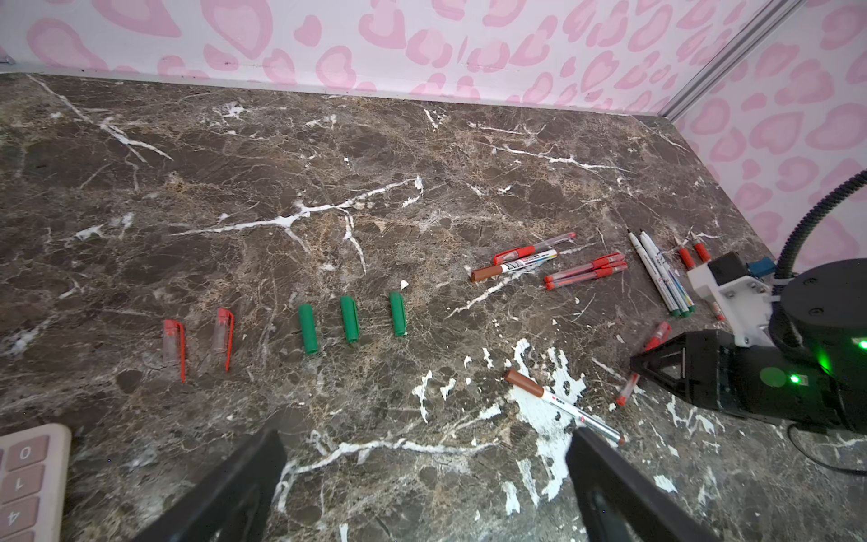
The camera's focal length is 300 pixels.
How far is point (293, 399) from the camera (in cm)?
26.0
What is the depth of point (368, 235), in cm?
35.0
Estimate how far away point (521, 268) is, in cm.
39.3
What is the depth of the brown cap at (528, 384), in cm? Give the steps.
Physical size ≈ 4.4 cm
Edges: (506, 373), (544, 392)
Size in pixels = √((544 − 506)² + (392 − 373)²) = 42 px
Distance from the camera = focal length × physical size / size in pixels = 300 × 4.4 / 42 = 31.4 cm
